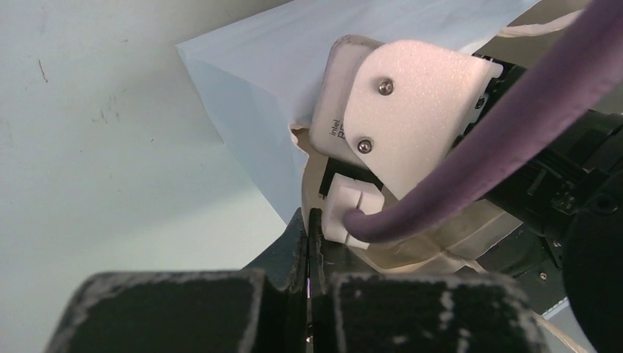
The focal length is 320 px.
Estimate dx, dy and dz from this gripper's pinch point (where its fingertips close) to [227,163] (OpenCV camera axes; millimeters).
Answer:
(-93, -33, 198)

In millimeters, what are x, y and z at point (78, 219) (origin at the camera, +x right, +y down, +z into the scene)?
(-223, 40, 297)

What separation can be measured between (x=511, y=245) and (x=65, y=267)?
1.707 ft

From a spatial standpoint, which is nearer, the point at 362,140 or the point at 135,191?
the point at 362,140

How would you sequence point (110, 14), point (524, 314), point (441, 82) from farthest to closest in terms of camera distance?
1. point (110, 14)
2. point (441, 82)
3. point (524, 314)

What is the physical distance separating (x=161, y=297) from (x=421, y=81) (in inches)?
3.54

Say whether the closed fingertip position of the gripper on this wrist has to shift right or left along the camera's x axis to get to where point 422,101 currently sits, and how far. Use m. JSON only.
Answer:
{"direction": "right", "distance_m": 0.035}

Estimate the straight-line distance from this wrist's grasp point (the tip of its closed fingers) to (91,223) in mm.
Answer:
260

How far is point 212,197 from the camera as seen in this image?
336mm

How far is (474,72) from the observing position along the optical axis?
0.300ft

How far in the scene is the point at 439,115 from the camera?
3.82 inches

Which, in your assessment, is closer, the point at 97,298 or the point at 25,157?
the point at 97,298

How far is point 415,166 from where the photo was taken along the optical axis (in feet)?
0.335

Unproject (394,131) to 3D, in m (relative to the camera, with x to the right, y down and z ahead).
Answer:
(0.026, -0.015, 0.101)

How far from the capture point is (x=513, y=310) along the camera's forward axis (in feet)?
0.101

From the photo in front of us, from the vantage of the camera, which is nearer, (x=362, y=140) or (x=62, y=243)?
(x=362, y=140)

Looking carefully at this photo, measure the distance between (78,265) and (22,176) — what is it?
0.098 metres

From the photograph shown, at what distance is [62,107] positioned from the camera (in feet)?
1.027

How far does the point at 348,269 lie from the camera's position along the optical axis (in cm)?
8.0

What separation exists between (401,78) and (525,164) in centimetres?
7.3

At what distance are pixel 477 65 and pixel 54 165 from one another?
364 millimetres

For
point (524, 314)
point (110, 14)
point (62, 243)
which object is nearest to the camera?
point (524, 314)

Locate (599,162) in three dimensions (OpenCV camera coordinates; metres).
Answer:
(0.101, -0.006, 0.111)

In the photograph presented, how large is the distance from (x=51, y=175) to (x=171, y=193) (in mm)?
108

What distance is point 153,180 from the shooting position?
1.060 feet

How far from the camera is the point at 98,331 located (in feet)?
0.098

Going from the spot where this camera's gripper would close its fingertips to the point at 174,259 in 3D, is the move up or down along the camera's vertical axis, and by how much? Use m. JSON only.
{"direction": "down", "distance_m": 0.064}
